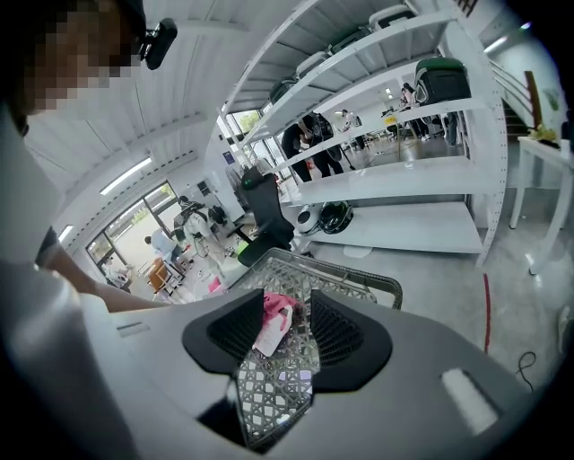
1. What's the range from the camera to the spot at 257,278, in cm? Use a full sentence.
From the lens, the spot at 257,278 is about 59.1 centimeters away.
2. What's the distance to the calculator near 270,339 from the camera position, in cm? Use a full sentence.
The image puts the calculator near 270,339 at a depth of 29.3 centimeters.
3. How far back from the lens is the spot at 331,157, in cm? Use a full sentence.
The distance from the camera to the spot at 331,157 is 215.7 centimeters.
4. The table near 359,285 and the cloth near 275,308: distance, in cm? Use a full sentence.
distance from the table near 359,285 to the cloth near 275,308 is roughly 24.7 centimeters
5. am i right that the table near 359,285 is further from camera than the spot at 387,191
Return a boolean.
false
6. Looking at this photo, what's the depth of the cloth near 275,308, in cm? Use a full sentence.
The cloth near 275,308 is at a depth of 34.3 centimeters.
